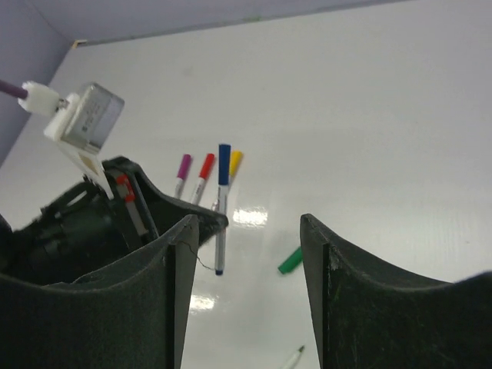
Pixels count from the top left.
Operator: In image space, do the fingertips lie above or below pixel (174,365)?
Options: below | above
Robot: above
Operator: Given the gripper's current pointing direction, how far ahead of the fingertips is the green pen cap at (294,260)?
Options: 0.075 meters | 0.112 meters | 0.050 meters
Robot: 0.075 meters
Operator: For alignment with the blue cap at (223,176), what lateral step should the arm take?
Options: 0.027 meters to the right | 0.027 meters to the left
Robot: 0.027 meters to the left
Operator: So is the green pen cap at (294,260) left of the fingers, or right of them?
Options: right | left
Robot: right
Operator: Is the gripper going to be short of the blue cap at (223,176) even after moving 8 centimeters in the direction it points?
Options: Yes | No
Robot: Yes
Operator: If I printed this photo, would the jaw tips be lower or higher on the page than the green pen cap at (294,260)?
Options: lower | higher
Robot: higher
